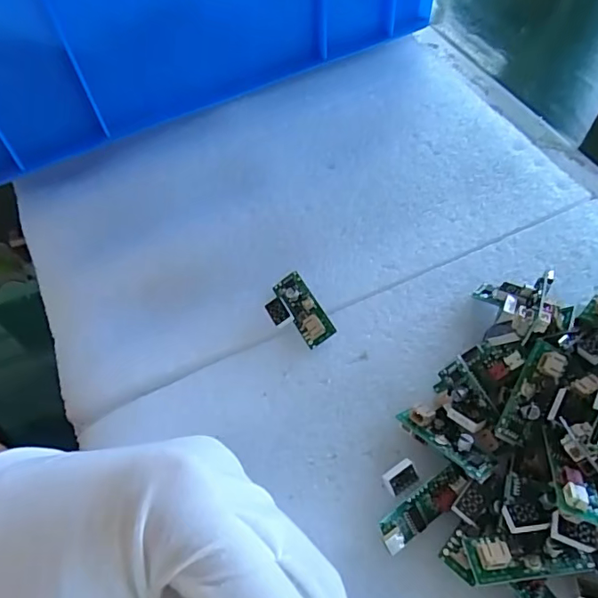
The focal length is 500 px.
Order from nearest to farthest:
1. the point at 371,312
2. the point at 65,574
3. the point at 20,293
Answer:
the point at 65,574 < the point at 371,312 < the point at 20,293

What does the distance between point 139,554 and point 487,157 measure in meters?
0.26

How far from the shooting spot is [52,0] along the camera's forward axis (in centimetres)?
23.4

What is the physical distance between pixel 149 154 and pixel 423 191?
158 mm

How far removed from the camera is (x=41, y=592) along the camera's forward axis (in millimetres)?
120

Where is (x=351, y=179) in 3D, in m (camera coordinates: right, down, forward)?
(0.029, -0.066, 0.276)

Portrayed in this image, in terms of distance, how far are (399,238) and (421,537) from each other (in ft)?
0.46

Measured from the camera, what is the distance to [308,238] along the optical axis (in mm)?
252

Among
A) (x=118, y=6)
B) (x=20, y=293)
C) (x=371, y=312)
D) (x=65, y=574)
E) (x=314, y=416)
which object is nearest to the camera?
(x=65, y=574)

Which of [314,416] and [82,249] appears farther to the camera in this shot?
[82,249]

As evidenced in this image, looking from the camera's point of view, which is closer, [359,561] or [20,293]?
[359,561]

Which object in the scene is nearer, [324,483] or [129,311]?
[324,483]

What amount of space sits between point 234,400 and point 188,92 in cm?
20.1

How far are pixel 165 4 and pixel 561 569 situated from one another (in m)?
0.32

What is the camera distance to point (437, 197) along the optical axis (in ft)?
0.87

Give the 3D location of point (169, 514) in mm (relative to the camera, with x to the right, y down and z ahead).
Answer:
(-32, 53, 121)

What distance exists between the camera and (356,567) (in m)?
0.17

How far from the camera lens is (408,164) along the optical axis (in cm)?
28.0

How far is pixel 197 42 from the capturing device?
0.986 ft

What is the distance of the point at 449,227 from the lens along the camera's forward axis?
0.25 metres

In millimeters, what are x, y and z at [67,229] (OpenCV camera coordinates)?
(-125, -37, 270)

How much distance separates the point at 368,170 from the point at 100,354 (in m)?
0.17

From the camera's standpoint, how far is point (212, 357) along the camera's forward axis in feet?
0.71
